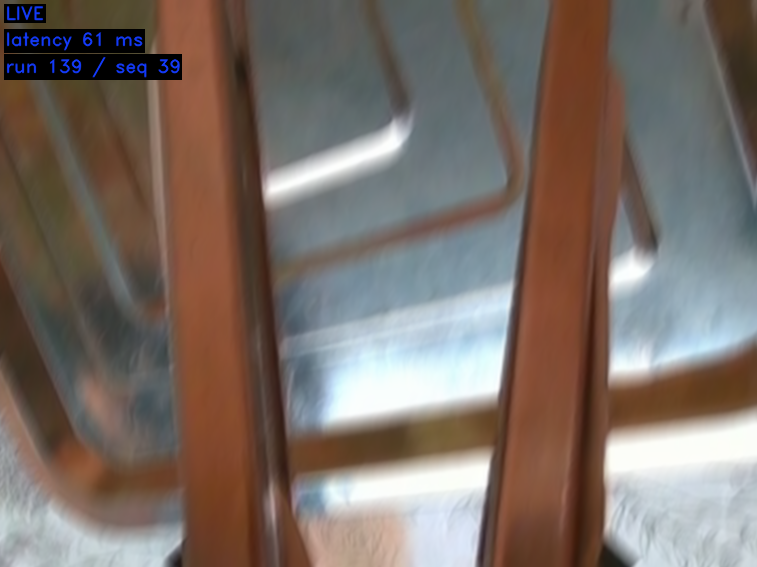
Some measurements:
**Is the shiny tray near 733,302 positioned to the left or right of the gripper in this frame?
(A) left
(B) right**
B

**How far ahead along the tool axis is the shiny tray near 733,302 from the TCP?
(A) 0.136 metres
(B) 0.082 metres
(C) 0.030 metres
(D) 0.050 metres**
B

